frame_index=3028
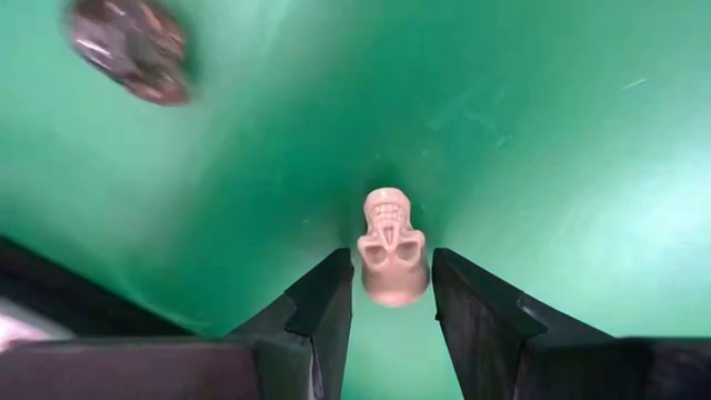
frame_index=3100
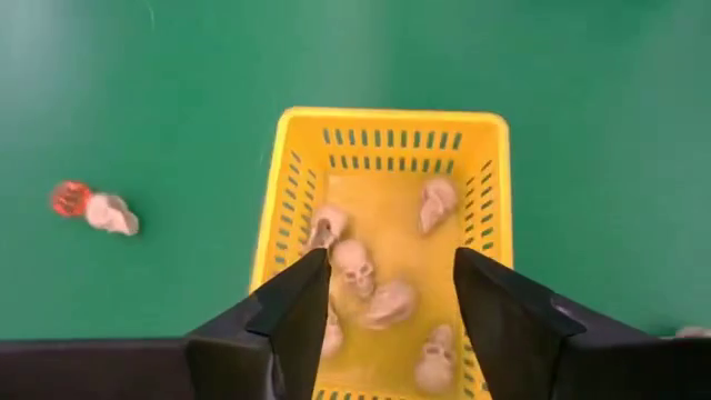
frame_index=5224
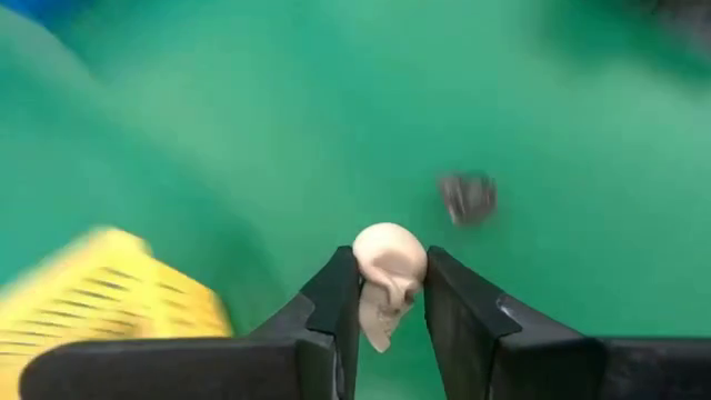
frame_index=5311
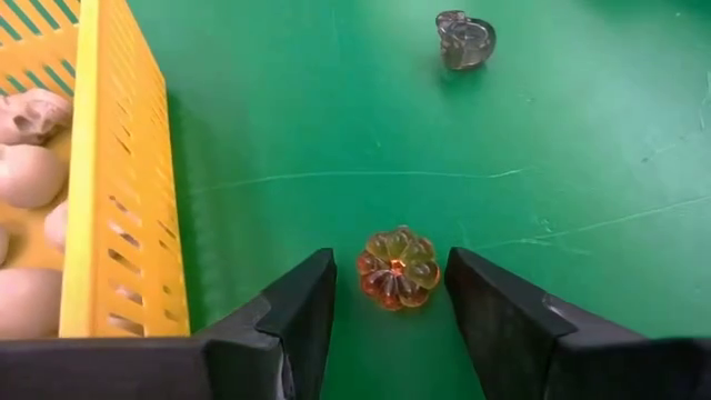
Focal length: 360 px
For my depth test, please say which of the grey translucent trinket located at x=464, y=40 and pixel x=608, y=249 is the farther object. The grey translucent trinket located at x=464, y=40
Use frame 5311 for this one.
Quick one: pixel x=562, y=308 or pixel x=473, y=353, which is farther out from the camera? Pixel x=473, y=353
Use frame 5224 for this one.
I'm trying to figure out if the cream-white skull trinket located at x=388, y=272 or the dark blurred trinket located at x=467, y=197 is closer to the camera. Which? The cream-white skull trinket
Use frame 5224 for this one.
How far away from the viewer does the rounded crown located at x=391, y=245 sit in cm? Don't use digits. Ten centimetres
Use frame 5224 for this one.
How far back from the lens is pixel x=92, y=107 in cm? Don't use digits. Twenty-one centimetres
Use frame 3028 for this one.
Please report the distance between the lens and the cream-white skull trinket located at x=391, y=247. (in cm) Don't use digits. Ten centimetres
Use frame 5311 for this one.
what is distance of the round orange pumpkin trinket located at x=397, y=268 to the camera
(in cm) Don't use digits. Eleven centimetres
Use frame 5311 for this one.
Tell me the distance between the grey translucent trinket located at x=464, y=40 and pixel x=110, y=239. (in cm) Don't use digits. Thirteen centimetres
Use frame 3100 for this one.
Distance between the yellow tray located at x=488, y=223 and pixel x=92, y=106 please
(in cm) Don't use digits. Twenty-eight centimetres
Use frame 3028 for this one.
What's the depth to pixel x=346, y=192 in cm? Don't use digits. Eleven centimetres
